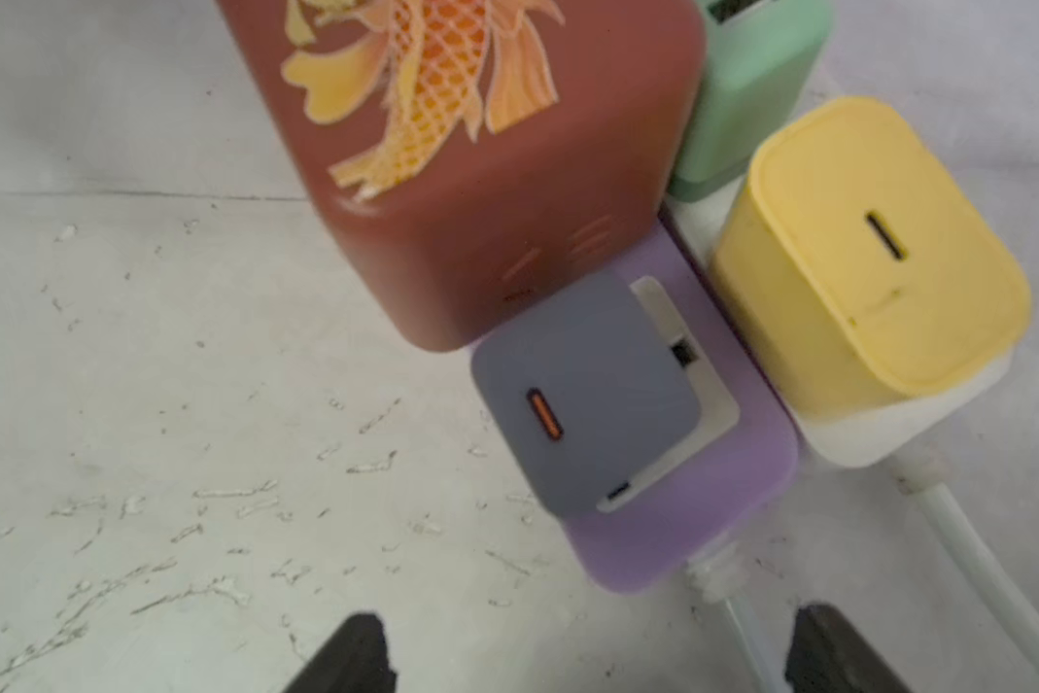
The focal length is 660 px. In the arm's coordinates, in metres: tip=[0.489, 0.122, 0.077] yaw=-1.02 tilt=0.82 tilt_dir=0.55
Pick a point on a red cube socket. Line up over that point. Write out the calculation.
Red cube socket: at (469, 32)
Where the gripper would land: (587, 612)
Error right in the picture ≈ -0.017 m
Error up in the picture ≈ 0.072 m
Picture right, in the arm's axes = (cos(yaw), sin(yaw)) = (cos(-1.02), sin(-1.02)) = (0.523, -0.852)
Picture up, in the arm's axes = (-sin(yaw), cos(yaw)) = (0.852, 0.523)
Move = error right × picture right + error up × picture up = -0.017 × (0.523, -0.852) + 0.072 × (0.852, 0.523) = (0.052, 0.052) m
Goal = tip + move = (0.489, 0.122) + (0.052, 0.052) = (0.541, 0.174) m
Distance to move = √(0.052² + 0.052²) = 0.074 m
Lined up to begin with (within 0.02 m)? 0.074 ≥ 0.02, so no
